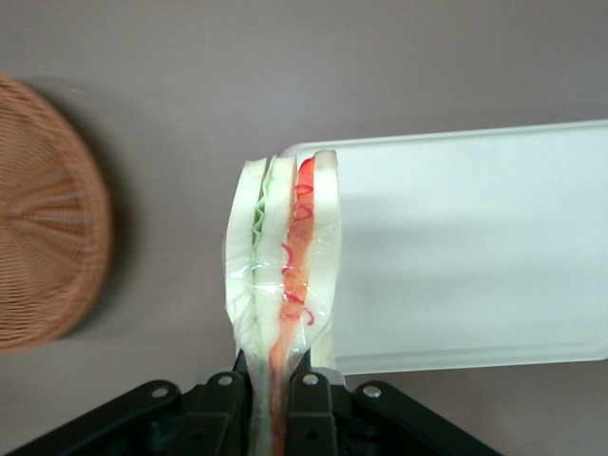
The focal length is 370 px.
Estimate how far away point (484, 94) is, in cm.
37.1
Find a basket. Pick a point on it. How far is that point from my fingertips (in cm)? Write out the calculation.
Where the fingertips would meet: at (279, 351), depth ≈ 16.3 cm
Basket: at (47, 218), depth ≈ 39.7 cm
Ahead = object depth - fingertip depth = 39.7 - 16.3 = 23.4 cm
Right of the fingertips ≈ -26.8 cm
Down from the fingertips ≈ -6.8 cm
Total distance = √(ahead² + right² + down²) = √(23.4² + (-26.8)² + (-6.8)²) = 36.2 cm
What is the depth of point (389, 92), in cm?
37.4
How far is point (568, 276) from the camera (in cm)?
40.2
